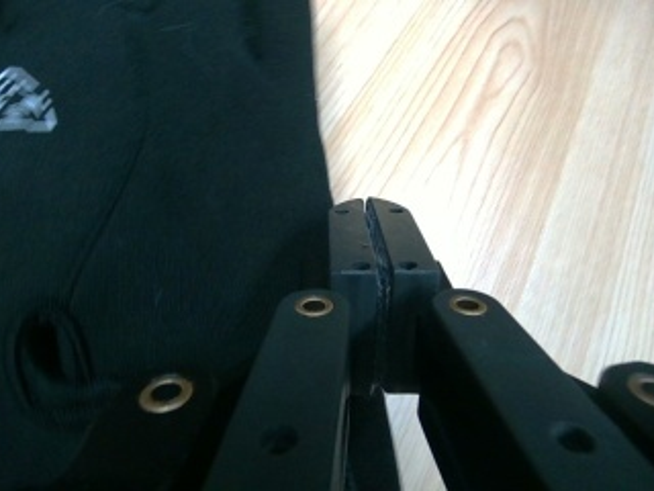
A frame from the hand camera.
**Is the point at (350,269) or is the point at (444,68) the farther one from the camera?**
point at (444,68)

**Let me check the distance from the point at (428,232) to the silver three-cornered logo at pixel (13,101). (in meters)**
0.114

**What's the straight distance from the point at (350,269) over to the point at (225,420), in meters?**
0.036

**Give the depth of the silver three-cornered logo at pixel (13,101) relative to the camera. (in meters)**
0.103

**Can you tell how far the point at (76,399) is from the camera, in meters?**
0.088

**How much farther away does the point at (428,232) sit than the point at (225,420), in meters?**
0.077

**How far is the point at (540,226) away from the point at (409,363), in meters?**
0.089

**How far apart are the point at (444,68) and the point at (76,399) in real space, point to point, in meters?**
0.152

